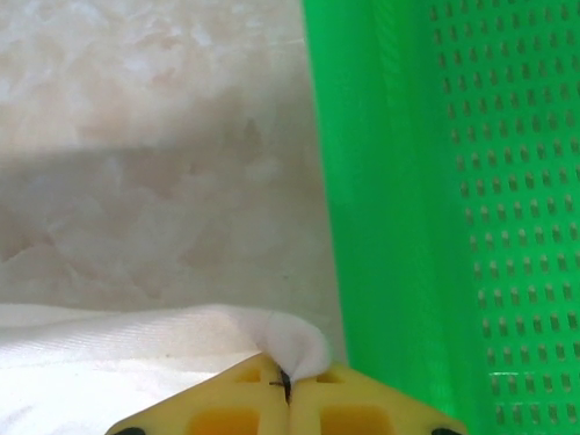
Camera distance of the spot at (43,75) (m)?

0.248 m.

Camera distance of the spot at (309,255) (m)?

0.211 m.

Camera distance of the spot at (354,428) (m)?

0.073 m.

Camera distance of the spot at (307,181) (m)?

0.214 m.

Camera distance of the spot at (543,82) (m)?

0.195 m.

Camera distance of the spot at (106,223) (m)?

0.232 m.

